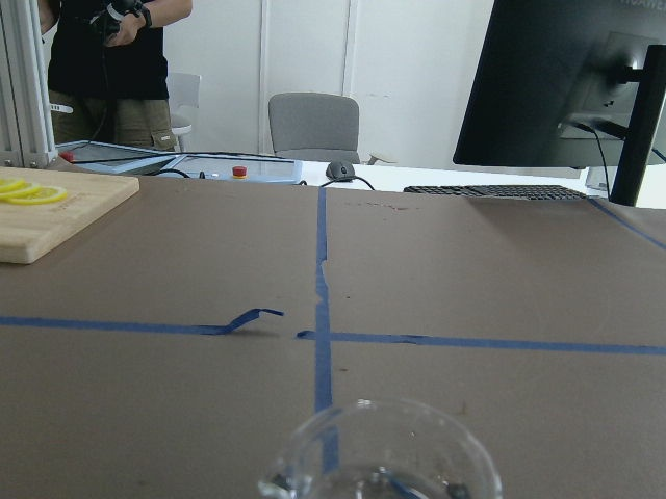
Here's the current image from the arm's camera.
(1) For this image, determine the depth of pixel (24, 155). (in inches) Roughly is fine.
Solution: Roughly 25 inches.
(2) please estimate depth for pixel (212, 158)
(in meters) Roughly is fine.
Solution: Close to 1.15 meters.
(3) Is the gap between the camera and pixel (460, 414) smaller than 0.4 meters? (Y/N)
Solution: Y
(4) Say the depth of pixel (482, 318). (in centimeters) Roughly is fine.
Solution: About 37 centimeters from the camera.
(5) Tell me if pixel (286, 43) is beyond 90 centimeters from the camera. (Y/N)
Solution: Y
